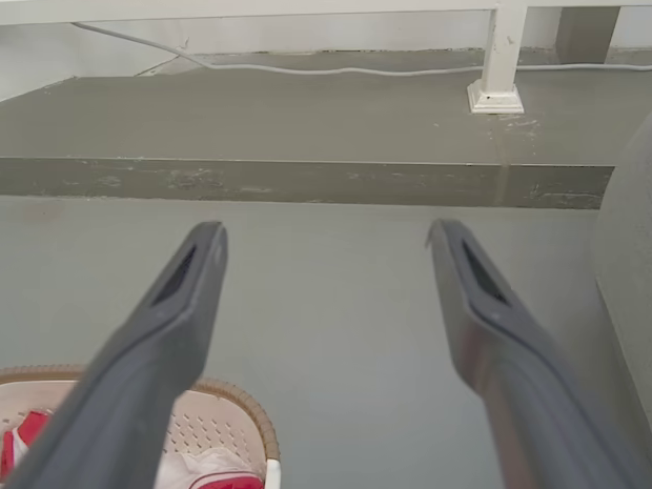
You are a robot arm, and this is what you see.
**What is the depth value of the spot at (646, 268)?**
38.8 cm.

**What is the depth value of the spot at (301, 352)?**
56.7 cm.

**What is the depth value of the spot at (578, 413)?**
6.8 cm.

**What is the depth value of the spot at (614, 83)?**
77.9 cm.

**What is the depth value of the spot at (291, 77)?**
86.0 cm.

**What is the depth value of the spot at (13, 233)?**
73.5 cm.

